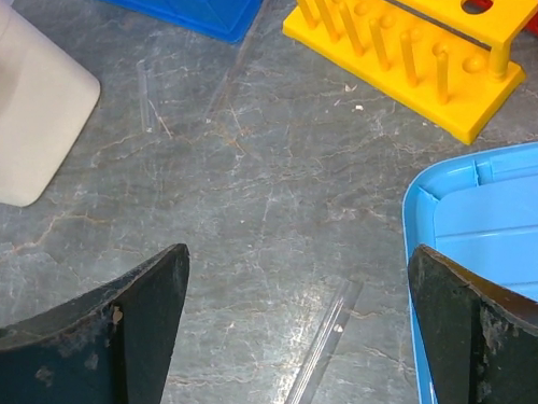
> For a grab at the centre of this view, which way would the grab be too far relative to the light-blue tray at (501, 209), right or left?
Left
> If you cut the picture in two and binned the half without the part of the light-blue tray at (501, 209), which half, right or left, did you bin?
Left
